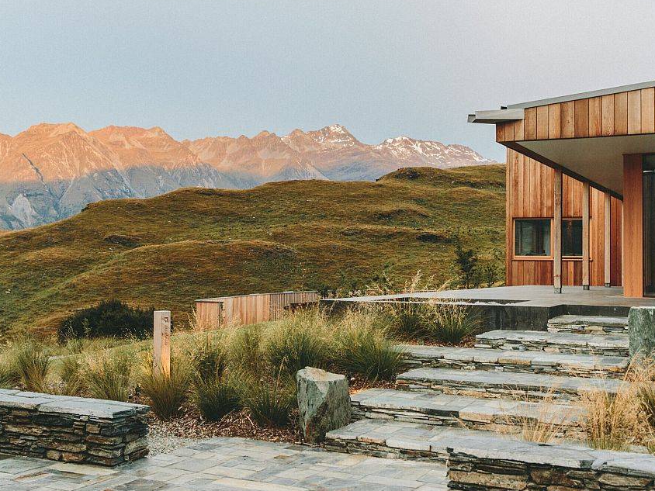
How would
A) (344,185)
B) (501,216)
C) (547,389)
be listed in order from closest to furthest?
1. (547,389)
2. (501,216)
3. (344,185)

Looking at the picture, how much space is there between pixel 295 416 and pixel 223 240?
1626 inches

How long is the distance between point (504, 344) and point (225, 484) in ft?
15.6

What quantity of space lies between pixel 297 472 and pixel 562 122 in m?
7.41

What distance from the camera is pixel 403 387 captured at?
778cm

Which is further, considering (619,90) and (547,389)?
(619,90)

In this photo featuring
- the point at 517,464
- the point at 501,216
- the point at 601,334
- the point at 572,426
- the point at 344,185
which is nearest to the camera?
the point at 517,464

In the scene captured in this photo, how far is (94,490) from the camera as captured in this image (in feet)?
16.6

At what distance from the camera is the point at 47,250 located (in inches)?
1817

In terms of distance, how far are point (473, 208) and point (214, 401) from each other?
51818 millimetres

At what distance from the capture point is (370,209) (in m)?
56.1

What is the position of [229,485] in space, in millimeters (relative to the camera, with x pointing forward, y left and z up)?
(5147, 719, -1754)

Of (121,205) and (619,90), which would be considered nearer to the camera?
(619,90)

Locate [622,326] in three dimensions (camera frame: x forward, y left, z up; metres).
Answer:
(9.54, -3.86, -1.07)

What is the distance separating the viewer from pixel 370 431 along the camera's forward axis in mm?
6398

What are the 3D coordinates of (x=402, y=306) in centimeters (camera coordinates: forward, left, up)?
(1053, -110, -89)

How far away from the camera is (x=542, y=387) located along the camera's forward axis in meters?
6.95

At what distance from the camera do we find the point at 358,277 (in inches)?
1574

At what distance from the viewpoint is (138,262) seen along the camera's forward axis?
41418 mm

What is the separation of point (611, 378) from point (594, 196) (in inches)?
623

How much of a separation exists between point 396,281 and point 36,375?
28746mm

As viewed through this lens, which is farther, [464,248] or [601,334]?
[464,248]

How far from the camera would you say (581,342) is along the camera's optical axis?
27.8ft
